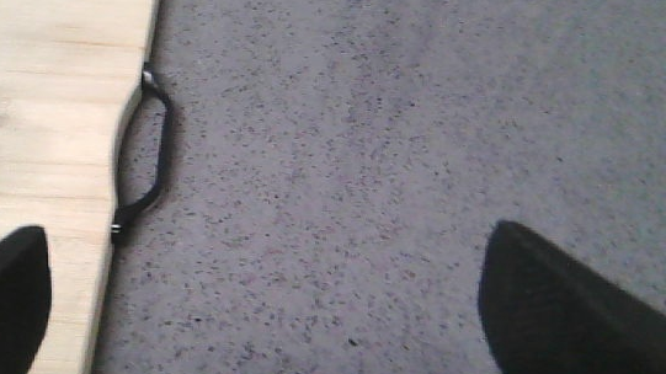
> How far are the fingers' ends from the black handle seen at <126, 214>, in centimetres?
19.7
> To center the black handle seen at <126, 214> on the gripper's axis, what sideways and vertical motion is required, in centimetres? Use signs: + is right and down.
[-7.3, 8.6]
